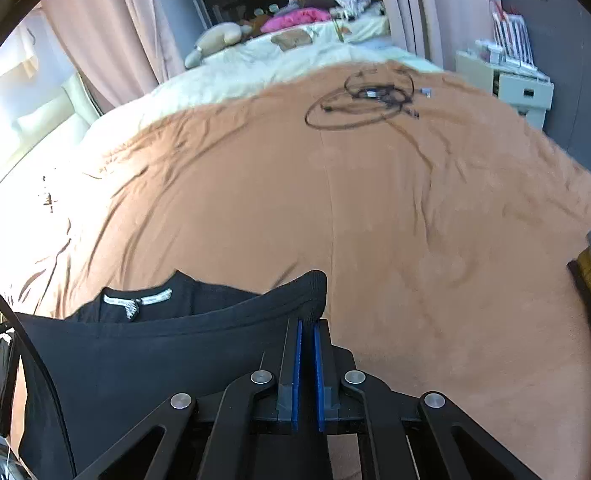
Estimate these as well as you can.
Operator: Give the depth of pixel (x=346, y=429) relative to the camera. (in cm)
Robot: 6.0
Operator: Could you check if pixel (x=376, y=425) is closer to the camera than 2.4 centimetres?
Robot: No
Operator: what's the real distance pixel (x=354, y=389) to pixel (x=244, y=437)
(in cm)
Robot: 3.7
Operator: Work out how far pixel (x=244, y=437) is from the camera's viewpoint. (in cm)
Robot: 4.9
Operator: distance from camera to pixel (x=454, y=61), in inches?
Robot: 37.4
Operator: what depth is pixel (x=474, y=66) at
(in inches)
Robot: 36.8
